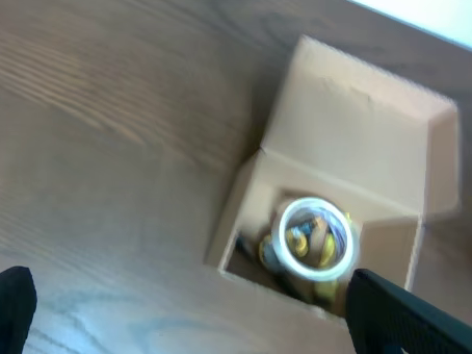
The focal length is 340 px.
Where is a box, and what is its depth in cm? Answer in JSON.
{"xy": [359, 150], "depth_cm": 37.3}
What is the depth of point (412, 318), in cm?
6.8
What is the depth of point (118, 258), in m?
0.411
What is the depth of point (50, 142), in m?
0.434
